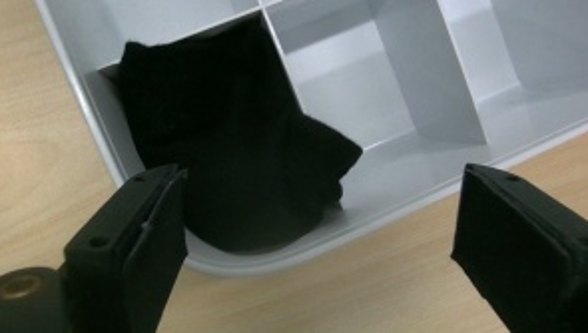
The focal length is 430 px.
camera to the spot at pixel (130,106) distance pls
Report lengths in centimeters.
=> 15.1cm, roughly.
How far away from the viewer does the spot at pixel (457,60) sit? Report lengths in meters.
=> Close to 0.159m.
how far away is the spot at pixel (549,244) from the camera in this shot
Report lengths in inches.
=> It's 2.8in away.
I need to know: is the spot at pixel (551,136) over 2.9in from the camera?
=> yes
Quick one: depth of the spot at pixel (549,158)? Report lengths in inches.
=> Depth: 9.3in.
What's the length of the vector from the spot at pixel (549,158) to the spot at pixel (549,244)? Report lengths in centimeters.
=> Somewhere around 19.1cm.
